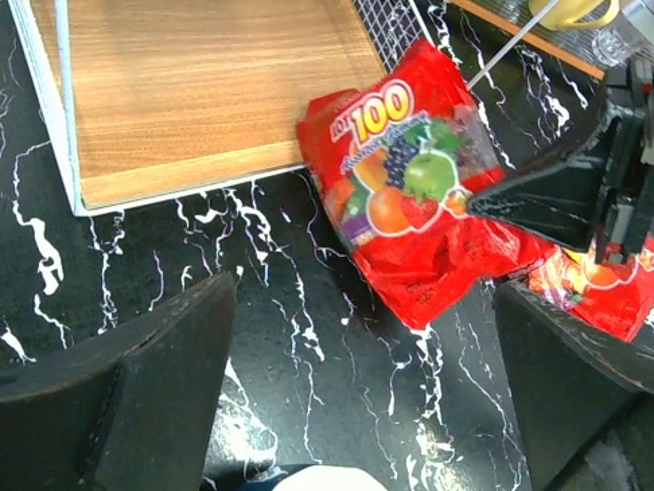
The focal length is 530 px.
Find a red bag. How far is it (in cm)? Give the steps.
Position in the image: (397, 154)
Opposite edges: (364, 92), (472, 284)
Size in pixels = √((472 − 364)² + (284 − 92)²) = 220 px
Real size ≈ 15.7 cm
Distance = focal length × real size ÷ size in pixels = 530 × 15.7 ÷ 220 = 37.8 cm
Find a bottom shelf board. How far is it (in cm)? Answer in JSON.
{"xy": [198, 73], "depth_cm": 42.2}
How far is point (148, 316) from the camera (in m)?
0.105
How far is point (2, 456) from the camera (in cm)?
5.2
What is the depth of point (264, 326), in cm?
38.4
